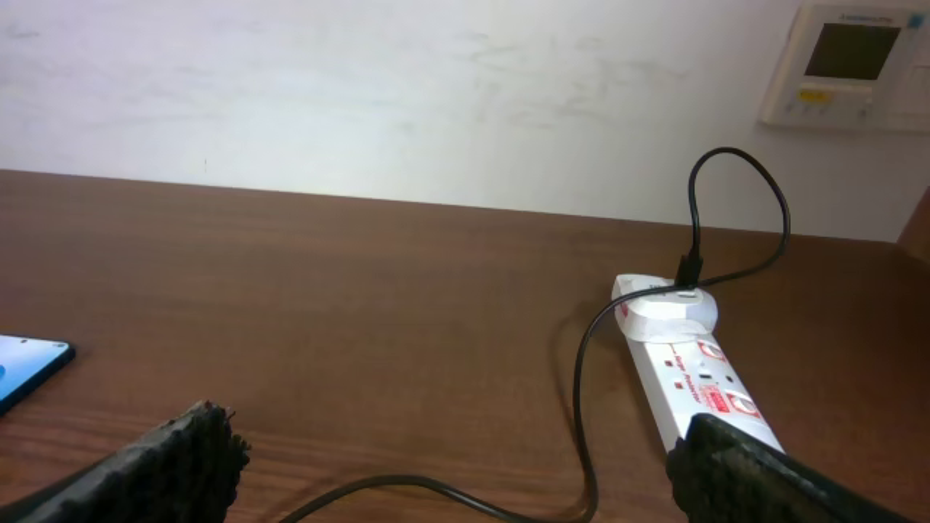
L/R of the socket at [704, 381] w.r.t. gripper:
right
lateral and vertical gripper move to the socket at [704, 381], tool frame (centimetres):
right: 16.7; down: 13.9
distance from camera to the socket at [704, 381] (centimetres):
32.4
